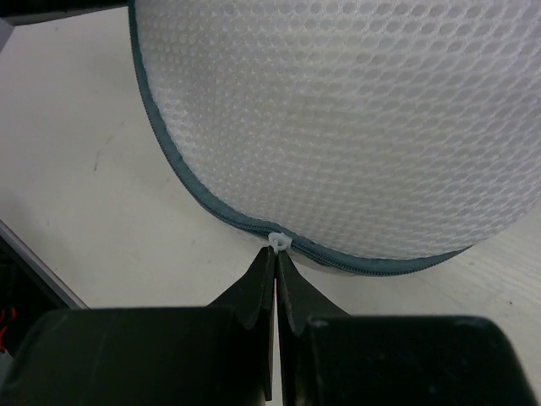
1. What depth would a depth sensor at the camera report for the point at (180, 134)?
143 mm
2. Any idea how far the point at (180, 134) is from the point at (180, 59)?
30 mm
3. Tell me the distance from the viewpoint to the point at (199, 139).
142 mm
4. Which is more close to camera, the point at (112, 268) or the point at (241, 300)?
The point at (241, 300)
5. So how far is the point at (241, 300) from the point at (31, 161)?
421 mm
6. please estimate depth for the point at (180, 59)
135 mm
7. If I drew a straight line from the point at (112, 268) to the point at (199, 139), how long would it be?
237 mm
